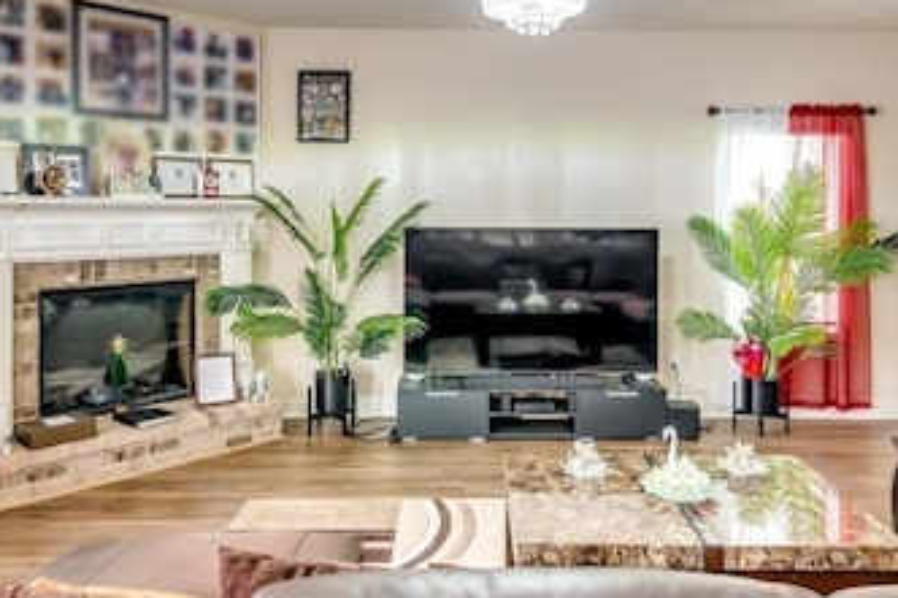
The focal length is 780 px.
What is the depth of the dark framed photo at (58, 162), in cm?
424.8
